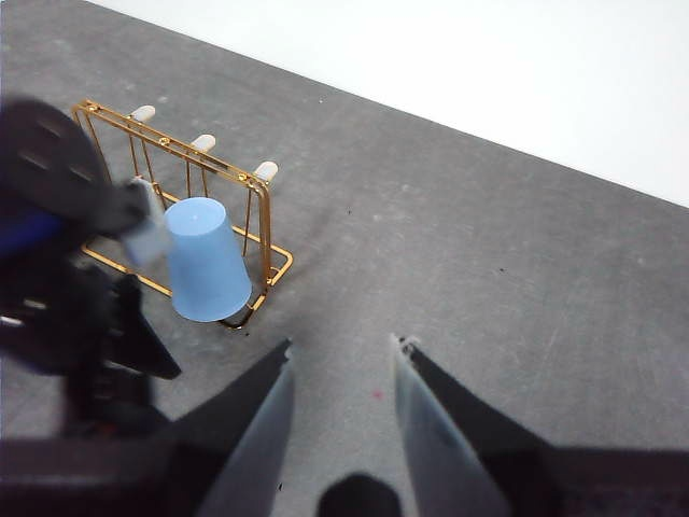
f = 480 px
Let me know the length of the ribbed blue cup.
0.125 metres
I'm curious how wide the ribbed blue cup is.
0.070 metres
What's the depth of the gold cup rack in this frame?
0.466 metres
